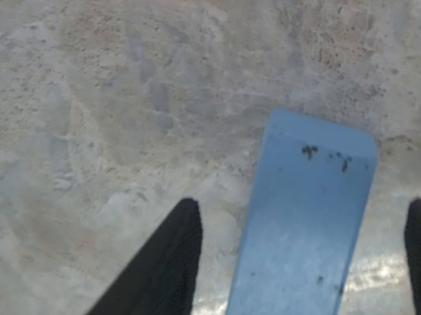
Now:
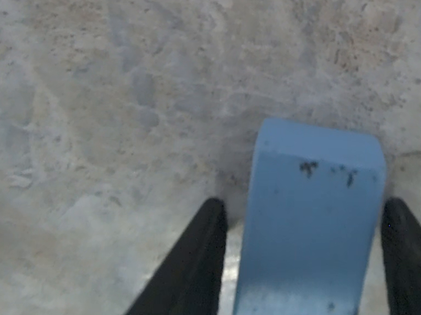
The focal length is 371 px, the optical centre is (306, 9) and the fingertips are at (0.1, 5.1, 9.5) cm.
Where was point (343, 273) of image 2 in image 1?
[333, 249]
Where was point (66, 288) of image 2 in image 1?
[105, 277]
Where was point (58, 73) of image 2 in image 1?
[88, 88]
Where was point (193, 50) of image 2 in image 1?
[198, 59]
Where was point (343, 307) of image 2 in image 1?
[331, 280]
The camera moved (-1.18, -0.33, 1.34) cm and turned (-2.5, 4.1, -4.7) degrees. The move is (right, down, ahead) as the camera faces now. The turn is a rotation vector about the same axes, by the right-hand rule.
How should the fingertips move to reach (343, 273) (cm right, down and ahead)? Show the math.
Same point in image 1: (333, 249)
Lens distortion: small
With the camera's turn undone = (333, 249) rotated by (2.5, -4.1, 4.7) degrees = (288, 227)
Parallax in x = 288 − 343 = -55 px
Pixels from centre = 288 − 306 = -18 px
Depth = (focal length × move right − pixels from centre × move ahead) ÷ parallax = (371 × (-1.18) − (-18) × 1.34) ÷ (-55) = (-437.78 − (-24.12)) ÷ (-55) = -413.66 ÷ (-55) = 7.5 cm
Right of the camera ≈ 0.8 cm
Down from the camera ≈ 5.0 cm
From the fingertips = (right, down, depth) − fingertips = (0.8, 5.0, 7.5) − (0.1, 5.1, 9.5) = (0.7, -0.1, -2.0) cm
Between the fingers? yes
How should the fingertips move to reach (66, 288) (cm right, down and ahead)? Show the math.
Same point in image 1: (105, 277)
Lens distortion: small
With the camera's turn undone = (105, 277) rotated by (2.5, -4.1, 4.7) degrees = (55, 246)
Parallax in y = 246 − 288 = -42 px
Pixels from centre = 246 − 9 = 237 px
Depth = (focal length × move down − pixels from centre × move ahead) ÷ parallax = (371 × (-0.33) − 237 × 1.34) ÷ (-42) = (-122.43 − 317.58) ÷ (-42) = -440.01 ÷ (-42) = 10.5 cm
Right of the camera ≈ -6.8 cm
Down from the camera ≈ 7.4 cm
From the fingertips = (right, down, depth) − fingertips = (-6.8, 7.4, 10.5) − (0.1, 5.1, 9.5) = (-6.9, 2.3, 1.0) cm
Between the fingers? no
